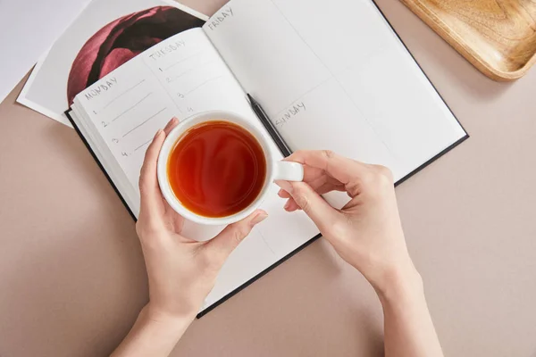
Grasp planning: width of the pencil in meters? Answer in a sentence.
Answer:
The pencil is roughly 0.008m across.
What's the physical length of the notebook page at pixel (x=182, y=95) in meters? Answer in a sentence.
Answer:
The real-world length of the notebook page at pixel (x=182, y=95) comes to approximately 0.220m.
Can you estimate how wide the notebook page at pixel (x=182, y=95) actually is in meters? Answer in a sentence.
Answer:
The width across the notebook page at pixel (x=182, y=95) works out to 0.138m.
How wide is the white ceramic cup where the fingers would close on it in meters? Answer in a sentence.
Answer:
The real-world width of the white ceramic cup is close to 0.082m.
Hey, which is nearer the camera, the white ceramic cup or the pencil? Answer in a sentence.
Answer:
Between the pencil and the white ceramic cup, the nearer to the camera turns out to be the white ceramic cup.
